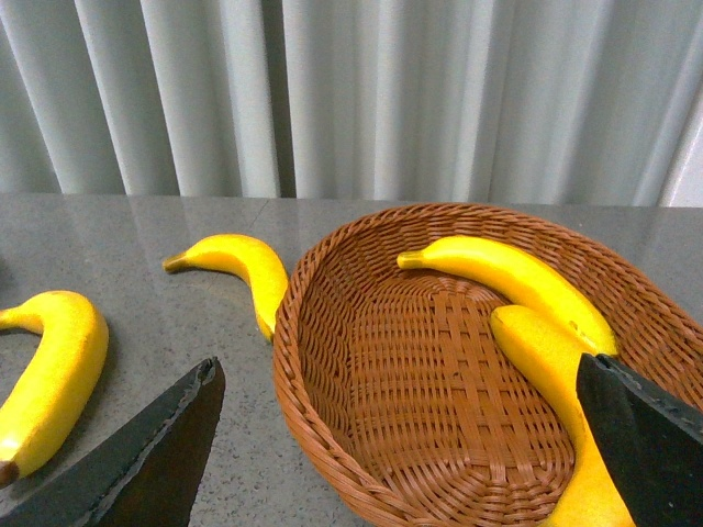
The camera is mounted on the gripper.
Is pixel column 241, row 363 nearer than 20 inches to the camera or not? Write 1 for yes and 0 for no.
1
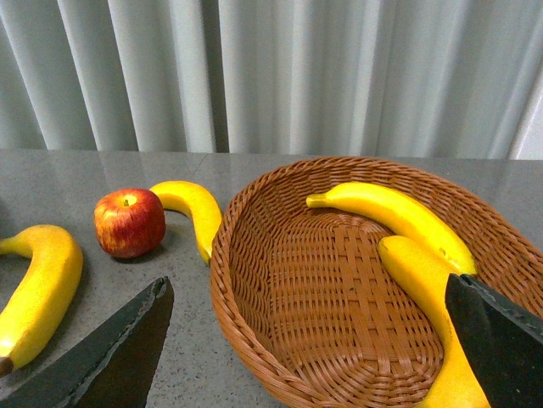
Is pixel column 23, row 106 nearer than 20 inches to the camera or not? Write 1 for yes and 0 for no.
0
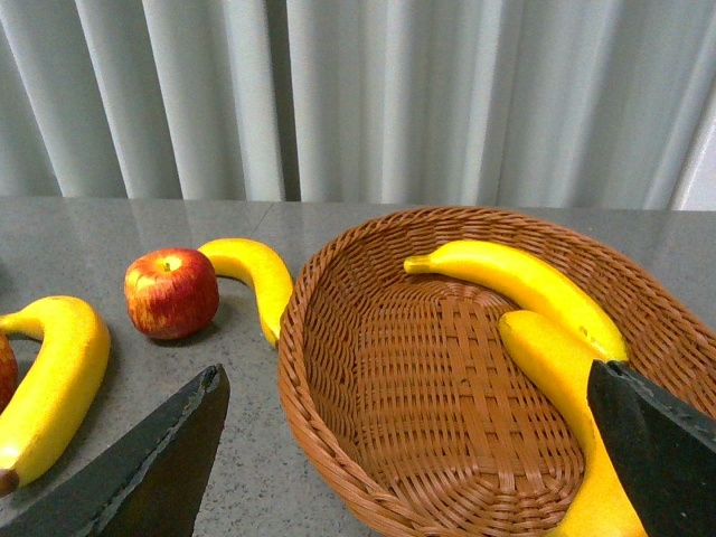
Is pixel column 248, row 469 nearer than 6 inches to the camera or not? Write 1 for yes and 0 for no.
0
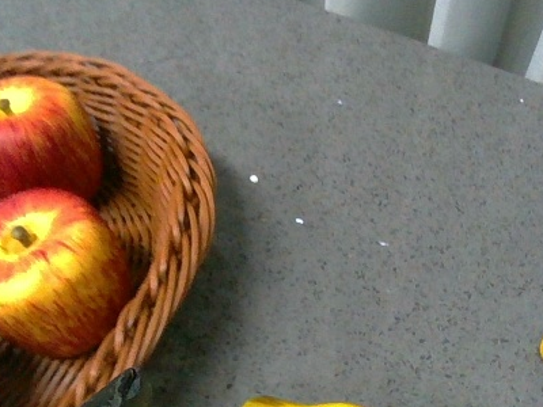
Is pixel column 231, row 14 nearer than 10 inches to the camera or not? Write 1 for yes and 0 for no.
0
